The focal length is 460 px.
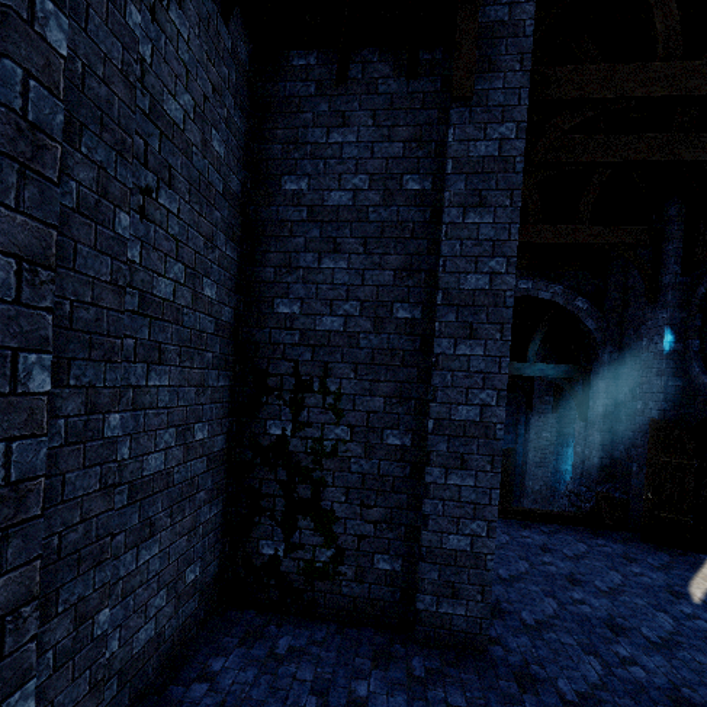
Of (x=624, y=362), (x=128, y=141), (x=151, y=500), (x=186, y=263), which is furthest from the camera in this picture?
(x=624, y=362)

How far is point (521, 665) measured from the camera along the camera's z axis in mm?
4983

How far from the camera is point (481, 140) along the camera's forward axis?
5557 millimetres

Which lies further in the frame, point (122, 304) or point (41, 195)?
point (122, 304)

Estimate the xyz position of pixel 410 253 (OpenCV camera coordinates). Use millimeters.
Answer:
(666, -1189, 5832)

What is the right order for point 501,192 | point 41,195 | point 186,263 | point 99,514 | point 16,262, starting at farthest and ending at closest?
point 501,192, point 186,263, point 99,514, point 41,195, point 16,262

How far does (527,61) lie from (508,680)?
21.9 feet

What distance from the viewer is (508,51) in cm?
560

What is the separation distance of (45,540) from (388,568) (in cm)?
400

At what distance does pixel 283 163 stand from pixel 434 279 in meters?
2.42

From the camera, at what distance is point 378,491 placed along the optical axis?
18.5ft

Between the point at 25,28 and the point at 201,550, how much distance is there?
15.4 feet

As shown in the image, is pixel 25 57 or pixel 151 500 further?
pixel 151 500

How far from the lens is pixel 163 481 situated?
4125mm

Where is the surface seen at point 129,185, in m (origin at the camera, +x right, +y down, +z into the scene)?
(-1.70, -1.26, 3.53)

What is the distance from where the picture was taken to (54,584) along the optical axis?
276 centimetres

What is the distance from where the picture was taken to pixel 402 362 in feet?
18.8

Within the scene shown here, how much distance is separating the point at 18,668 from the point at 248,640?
304 cm

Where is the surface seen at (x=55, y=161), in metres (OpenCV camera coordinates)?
(-1.73, -1.10, 2.69)

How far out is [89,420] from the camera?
3088 mm

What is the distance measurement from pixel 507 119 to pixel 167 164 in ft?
12.3

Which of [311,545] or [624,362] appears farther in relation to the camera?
[624,362]

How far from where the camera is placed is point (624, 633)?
593 centimetres
